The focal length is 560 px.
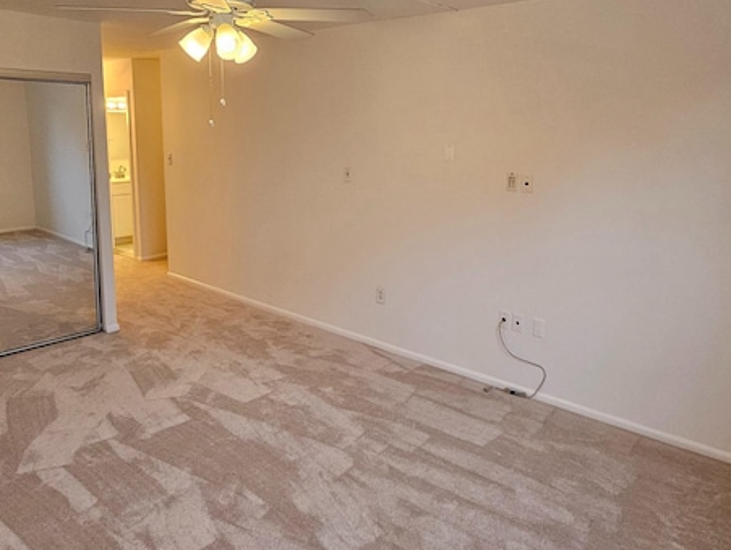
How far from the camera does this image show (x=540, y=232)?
325cm

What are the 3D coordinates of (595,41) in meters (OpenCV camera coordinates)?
(1.16, -1.19, 2.86)

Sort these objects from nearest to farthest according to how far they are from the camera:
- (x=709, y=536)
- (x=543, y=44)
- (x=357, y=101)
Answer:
(x=709, y=536)
(x=543, y=44)
(x=357, y=101)

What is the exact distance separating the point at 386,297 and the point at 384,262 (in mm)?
259

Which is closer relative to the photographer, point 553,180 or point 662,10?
point 662,10

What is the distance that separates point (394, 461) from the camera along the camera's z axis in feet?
9.13

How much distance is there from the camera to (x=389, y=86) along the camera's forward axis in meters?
3.66

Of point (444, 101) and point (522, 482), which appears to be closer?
point (522, 482)

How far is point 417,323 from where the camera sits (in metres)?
3.93

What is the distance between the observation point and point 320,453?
2.80 metres

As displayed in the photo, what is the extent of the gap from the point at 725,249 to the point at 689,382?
2.25 ft

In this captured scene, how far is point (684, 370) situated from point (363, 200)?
84.4 inches

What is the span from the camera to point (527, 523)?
2420 mm

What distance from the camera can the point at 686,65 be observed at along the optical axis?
2658 mm

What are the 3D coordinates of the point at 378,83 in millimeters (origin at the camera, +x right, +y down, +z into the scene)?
(84, -1292, 3710)

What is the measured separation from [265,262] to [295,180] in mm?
828

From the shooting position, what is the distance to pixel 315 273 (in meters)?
4.46

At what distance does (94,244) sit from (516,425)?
314cm

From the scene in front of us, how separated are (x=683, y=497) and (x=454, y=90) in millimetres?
2356

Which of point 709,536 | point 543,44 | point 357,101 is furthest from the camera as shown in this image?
point 357,101

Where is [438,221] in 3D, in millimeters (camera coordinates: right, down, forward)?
(462, -351, 3644)

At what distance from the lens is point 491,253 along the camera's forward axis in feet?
11.4

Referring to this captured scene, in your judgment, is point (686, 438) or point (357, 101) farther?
point (357, 101)
